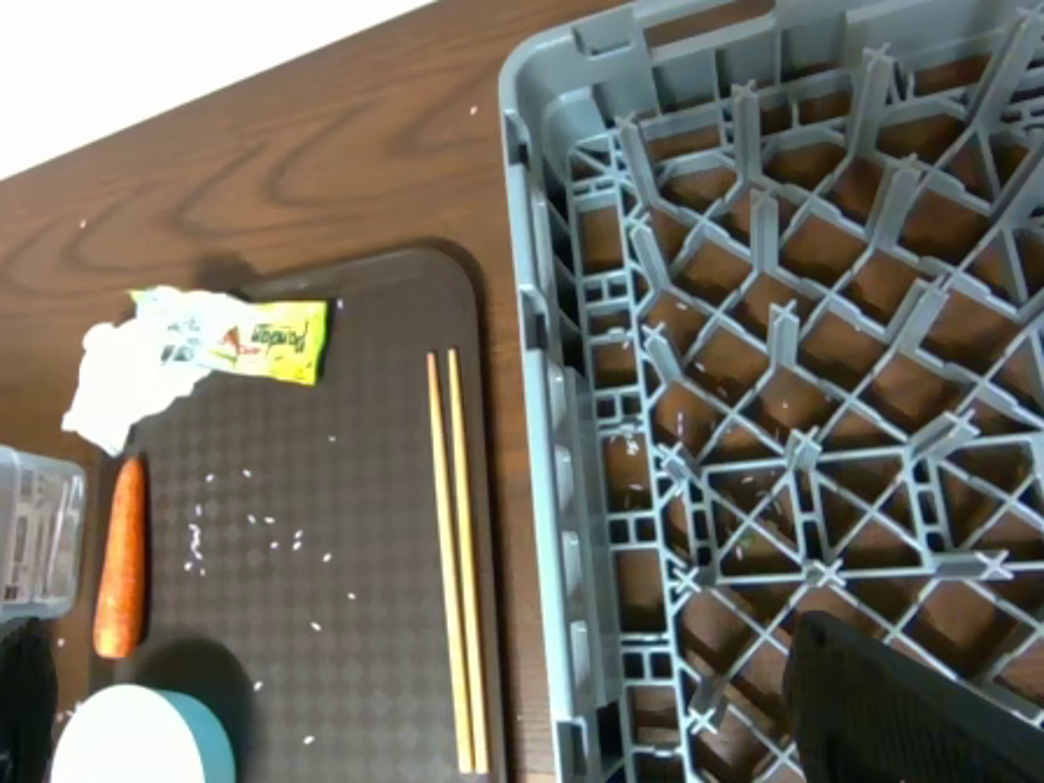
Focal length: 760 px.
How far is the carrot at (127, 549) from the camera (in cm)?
51.3
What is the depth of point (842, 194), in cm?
38.4
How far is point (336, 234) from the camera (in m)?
0.53
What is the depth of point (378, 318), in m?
0.49
